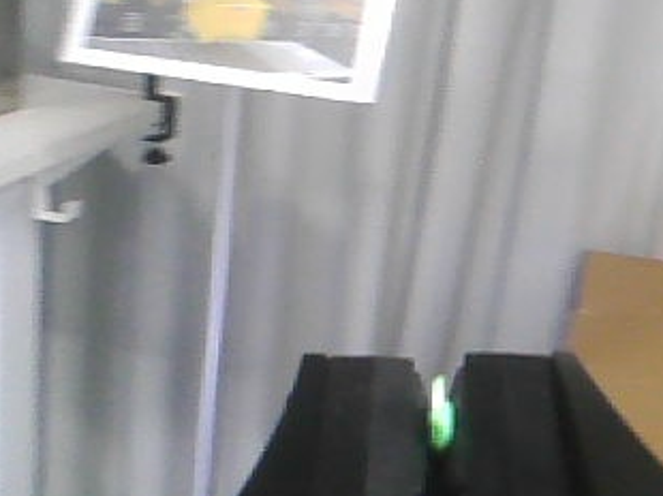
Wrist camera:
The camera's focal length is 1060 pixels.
Of the pair the surface at x=65, y=127 and the surface at x=484, y=462, the one farther out is the surface at x=65, y=127.
Of the surface at x=655, y=197 and the surface at x=332, y=7, the one farther from the camera is the surface at x=655, y=197.
The depth of the surface at x=199, y=142 is 5.1 feet.
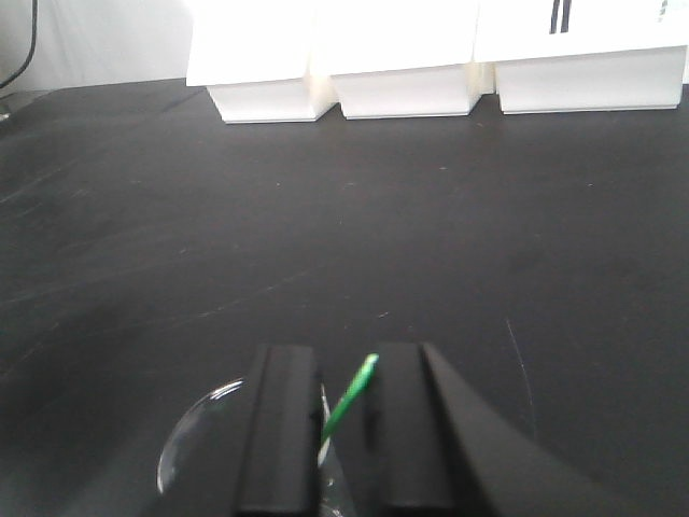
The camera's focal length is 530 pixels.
Of the pair the surface at x=494, y=262 and the surface at x=41, y=78, the one farther out is the surface at x=41, y=78.
Of the surface at x=202, y=422 and the surface at x=31, y=177, the one farther from the camera is the surface at x=31, y=177.
The depth of the surface at x=436, y=238 is 1.1 feet.
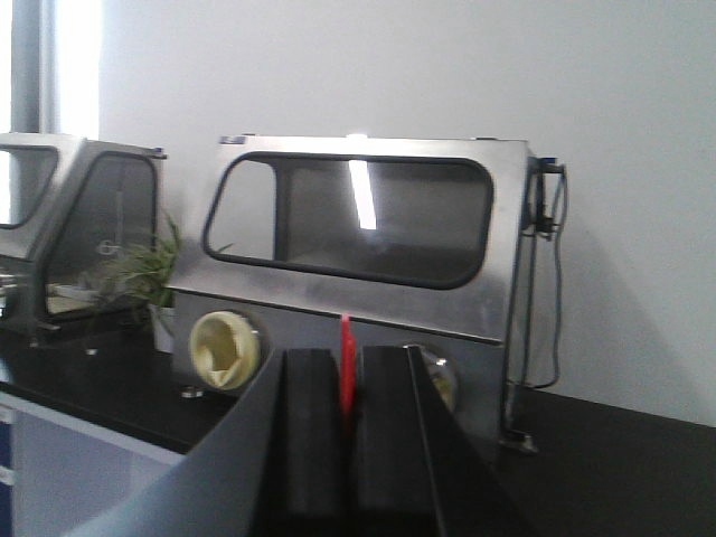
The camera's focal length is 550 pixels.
Of the pair the surface at x=261, y=307 and the surface at x=713, y=192, the one farther out is the surface at x=713, y=192.
Of the surface at x=498, y=163 and the surface at x=688, y=20, the one farther from the camera is the surface at x=688, y=20.
The depth of the surface at x=630, y=425 is 3.8 feet.
